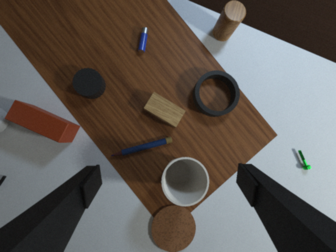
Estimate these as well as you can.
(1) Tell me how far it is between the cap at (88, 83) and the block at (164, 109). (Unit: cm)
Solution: around 15.4 cm
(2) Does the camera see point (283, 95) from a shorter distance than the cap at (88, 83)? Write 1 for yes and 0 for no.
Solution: 0
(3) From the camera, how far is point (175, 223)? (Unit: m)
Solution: around 0.343 m
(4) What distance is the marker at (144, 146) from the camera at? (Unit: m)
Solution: around 0.343 m
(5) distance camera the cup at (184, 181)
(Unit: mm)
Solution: around 352 mm
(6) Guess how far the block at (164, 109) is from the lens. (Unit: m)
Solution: around 0.342 m
